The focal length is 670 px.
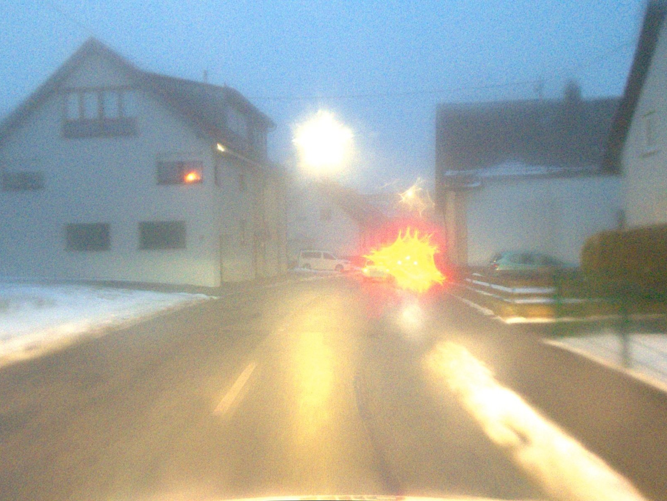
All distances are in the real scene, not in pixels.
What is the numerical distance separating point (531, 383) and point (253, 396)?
314 cm

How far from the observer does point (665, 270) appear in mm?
14130

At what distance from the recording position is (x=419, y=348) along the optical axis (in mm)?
11333

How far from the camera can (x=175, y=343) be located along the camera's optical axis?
11.1 meters

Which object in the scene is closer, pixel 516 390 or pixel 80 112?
pixel 516 390

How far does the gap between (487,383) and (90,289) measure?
13334 mm

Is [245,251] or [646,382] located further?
[245,251]

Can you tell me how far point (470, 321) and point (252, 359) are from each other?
20.3 ft

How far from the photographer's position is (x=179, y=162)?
2850cm

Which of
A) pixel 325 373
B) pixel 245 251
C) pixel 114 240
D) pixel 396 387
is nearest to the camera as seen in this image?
pixel 396 387

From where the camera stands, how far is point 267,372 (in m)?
8.44

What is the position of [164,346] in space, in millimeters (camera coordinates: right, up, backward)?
(-2716, -1467, -10791)

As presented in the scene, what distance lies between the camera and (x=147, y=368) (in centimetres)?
881

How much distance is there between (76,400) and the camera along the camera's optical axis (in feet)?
22.0

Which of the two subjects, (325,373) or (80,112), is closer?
(325,373)

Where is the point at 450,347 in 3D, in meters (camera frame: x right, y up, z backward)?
(1.59, -1.25, -9.16)

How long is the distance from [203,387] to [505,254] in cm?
2076

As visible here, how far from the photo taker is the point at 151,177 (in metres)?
28.4

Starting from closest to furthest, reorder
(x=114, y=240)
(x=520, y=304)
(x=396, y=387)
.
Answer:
(x=396, y=387) < (x=520, y=304) < (x=114, y=240)

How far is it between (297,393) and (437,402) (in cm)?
150

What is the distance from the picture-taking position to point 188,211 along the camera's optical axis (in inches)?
1111

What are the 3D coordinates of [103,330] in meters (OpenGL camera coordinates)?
(-4.13, -1.37, -12.00)

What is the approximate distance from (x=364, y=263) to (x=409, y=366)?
28.6m
